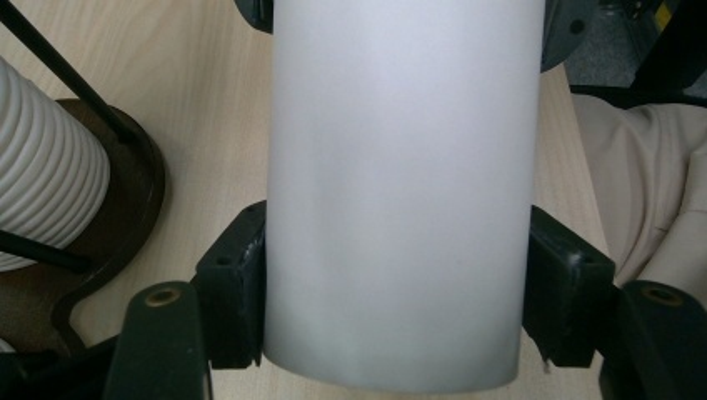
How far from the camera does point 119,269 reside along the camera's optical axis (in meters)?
0.163

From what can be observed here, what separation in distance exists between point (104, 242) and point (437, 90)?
6.49 inches

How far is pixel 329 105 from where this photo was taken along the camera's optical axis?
0.199ft

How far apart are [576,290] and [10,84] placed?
0.179 m

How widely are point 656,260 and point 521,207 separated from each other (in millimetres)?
256

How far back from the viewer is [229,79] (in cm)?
20.9

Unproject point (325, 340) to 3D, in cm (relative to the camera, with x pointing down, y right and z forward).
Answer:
(2.5, -0.5, 6.3)

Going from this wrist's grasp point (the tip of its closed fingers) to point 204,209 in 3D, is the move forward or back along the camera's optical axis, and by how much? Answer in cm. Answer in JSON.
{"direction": "forward", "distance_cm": 6.4}

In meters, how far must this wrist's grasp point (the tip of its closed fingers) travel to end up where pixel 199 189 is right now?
0.112

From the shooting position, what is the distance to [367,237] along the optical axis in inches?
2.37

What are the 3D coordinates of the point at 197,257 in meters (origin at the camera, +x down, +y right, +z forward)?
(0.027, -0.073, 0.168)

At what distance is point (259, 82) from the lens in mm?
209

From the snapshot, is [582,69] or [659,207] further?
[582,69]

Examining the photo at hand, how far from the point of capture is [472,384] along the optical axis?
6.4 cm

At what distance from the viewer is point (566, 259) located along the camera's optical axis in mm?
65

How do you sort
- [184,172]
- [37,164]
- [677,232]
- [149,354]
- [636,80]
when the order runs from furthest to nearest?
[636,80], [677,232], [184,172], [37,164], [149,354]

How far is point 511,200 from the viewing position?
0.064m

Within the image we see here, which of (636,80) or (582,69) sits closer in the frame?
(636,80)

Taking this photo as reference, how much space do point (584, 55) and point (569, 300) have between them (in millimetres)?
1248

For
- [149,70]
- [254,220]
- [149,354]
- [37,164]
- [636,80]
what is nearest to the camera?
[149,354]

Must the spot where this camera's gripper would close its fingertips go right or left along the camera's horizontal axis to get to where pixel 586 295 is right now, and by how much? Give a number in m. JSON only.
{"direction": "right", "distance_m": 0.032}

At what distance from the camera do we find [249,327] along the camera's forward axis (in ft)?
0.226

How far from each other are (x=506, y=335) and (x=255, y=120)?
0.556 ft

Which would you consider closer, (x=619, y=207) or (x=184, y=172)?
(x=184, y=172)

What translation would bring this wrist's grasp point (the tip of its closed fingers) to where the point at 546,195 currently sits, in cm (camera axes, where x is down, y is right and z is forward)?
(-1.0, 8.8, 6.9)

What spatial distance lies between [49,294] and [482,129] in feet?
0.598

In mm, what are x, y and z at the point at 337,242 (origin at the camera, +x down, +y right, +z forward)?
(7, -3, 62)
